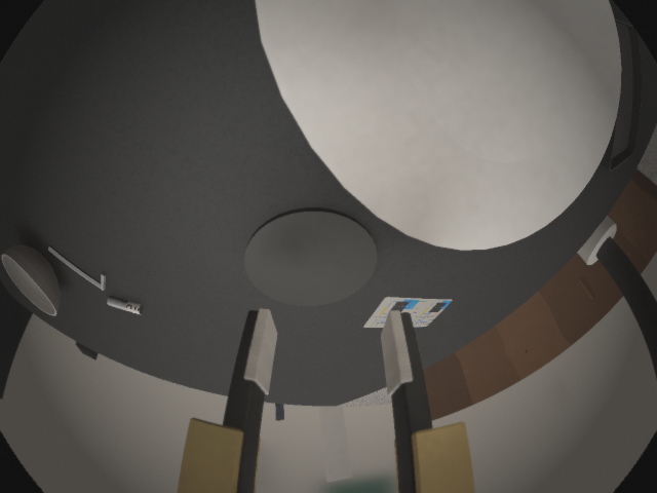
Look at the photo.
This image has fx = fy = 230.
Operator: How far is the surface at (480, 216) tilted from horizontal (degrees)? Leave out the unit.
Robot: 23
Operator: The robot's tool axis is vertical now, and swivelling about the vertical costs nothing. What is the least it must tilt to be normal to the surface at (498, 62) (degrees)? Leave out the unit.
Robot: 0
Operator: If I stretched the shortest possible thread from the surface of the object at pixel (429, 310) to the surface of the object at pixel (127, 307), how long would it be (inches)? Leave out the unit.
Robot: 9.1
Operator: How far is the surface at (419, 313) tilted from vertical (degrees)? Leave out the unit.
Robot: 90
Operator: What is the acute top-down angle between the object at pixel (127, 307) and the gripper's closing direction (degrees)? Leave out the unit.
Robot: 17
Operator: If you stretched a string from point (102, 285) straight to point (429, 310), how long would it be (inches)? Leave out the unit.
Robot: 13.3
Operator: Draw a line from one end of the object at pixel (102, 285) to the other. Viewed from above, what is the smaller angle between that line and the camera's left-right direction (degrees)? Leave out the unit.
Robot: 46
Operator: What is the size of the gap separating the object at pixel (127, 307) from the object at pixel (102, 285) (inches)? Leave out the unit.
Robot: 0.4
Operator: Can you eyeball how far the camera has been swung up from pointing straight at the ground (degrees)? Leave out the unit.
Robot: 42
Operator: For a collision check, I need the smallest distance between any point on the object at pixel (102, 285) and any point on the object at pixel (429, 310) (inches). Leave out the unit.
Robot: 10.2
